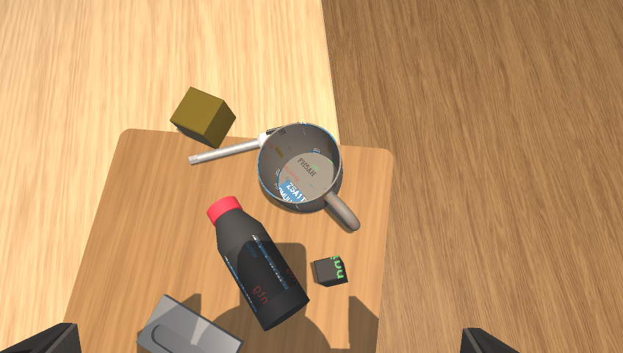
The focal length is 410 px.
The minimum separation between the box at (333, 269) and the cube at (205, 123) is 16.1 cm.
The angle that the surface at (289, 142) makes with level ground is 85 deg.
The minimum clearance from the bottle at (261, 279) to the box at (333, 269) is 1.6 cm.
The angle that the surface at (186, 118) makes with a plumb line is 90 deg.
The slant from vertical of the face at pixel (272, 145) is 2 deg.
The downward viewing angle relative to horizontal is 70 deg.
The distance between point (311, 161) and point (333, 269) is 12.2 cm.
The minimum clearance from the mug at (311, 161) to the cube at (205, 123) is 6.8 cm.
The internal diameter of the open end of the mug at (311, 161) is 6.9 cm.
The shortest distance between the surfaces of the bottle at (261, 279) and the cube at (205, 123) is 6.4 cm.
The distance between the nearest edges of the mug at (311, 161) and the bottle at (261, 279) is 2.4 cm.
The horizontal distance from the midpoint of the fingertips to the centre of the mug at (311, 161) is 13.0 cm.
